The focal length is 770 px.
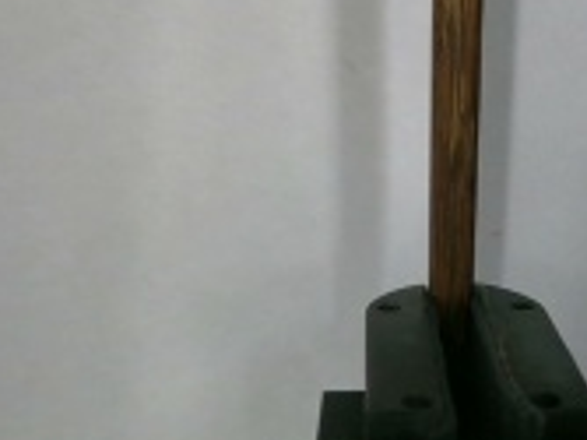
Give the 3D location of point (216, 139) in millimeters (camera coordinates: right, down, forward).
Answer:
(-12, -12, 125)

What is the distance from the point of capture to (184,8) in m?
0.125

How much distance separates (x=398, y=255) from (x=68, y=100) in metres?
0.058

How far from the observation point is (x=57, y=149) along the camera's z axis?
0.128 metres

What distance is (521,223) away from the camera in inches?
4.72

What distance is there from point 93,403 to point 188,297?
24 millimetres

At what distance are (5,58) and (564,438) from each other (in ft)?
0.338

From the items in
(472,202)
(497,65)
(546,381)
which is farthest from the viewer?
(497,65)

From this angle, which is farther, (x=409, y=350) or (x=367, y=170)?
(x=367, y=170)

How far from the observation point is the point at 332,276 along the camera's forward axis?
0.124 m

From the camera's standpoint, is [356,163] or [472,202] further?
[356,163]

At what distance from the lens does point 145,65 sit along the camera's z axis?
0.126 metres

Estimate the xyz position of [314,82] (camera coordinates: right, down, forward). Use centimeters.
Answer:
(0.4, -2.1, 12.3)

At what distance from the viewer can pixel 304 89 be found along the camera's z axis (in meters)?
0.123

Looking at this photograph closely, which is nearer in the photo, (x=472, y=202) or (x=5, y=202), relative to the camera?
(x=472, y=202)

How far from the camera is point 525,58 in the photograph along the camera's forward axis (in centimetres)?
11.8

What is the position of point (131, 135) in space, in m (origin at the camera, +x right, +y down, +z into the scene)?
(-0.025, -0.013, 0.127)

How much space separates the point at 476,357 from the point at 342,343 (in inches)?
1.53

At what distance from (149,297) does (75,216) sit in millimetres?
17

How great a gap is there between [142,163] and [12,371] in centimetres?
4.1

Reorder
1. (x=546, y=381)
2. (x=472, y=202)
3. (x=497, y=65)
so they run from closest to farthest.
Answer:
1. (x=546, y=381)
2. (x=472, y=202)
3. (x=497, y=65)

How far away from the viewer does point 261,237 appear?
125mm

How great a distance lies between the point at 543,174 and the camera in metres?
0.119
